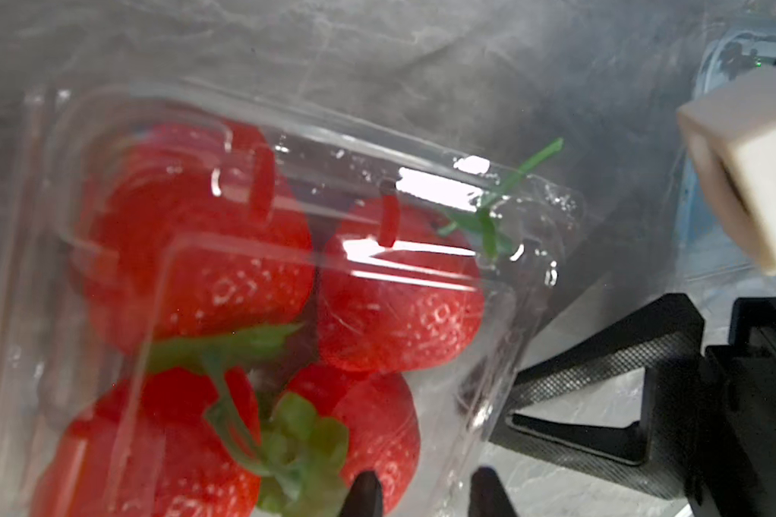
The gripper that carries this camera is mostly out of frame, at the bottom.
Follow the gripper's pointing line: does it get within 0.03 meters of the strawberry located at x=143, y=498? No.
